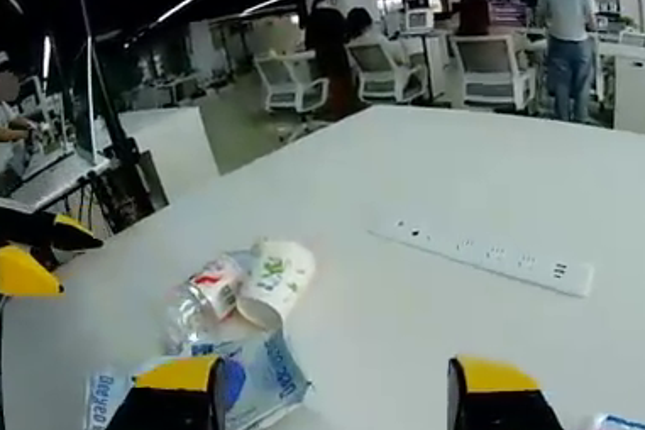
[request] If a robot asked for the leftmost of the paper cup and the power strip picked the paper cup, did it make a mistake?
[reply] No
[request] If the power strip and the paper cup swapped places, which way would the power strip have to move across the image, right or left?
[reply] Left
